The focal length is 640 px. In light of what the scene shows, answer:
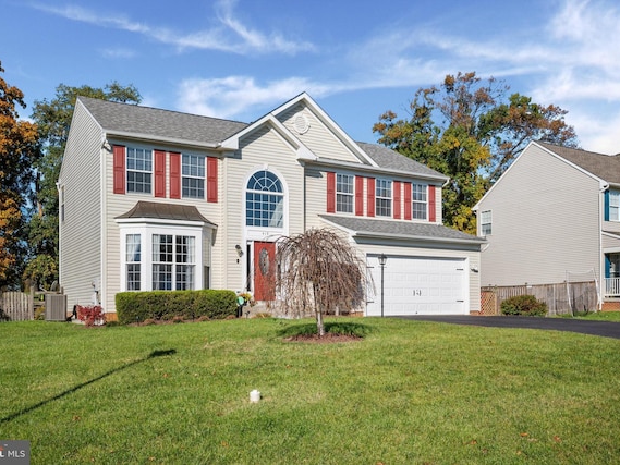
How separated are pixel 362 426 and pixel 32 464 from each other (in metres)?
3.26

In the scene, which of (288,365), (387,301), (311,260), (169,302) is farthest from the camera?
(387,301)

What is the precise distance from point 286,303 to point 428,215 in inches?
602

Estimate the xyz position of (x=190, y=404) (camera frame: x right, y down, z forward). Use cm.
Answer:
(-144, 207, 765)

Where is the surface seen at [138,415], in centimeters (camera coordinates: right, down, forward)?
(-195, 209, 724)

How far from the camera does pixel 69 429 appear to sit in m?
6.74

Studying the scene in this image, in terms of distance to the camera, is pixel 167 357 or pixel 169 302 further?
pixel 169 302

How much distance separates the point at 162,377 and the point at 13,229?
21.2m

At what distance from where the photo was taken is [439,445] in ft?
20.4

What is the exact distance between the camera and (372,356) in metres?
10.4

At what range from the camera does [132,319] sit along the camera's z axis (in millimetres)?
17353

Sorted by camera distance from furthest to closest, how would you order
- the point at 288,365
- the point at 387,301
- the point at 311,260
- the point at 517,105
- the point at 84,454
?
the point at 517,105 → the point at 387,301 → the point at 311,260 → the point at 288,365 → the point at 84,454

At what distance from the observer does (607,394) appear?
806 centimetres

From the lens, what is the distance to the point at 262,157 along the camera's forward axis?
70.2 ft

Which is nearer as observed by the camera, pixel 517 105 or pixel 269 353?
pixel 269 353

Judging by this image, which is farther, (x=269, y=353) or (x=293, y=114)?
(x=293, y=114)

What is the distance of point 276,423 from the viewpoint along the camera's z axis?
6930mm

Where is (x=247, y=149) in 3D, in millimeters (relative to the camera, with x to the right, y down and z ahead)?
(-2071, -2760, 21181)

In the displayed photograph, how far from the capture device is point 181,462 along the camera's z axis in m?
5.79

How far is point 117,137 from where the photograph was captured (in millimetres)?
19155

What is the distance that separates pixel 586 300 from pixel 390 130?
16.1 metres

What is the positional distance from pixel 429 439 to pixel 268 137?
16.3 m

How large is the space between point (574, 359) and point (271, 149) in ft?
44.5
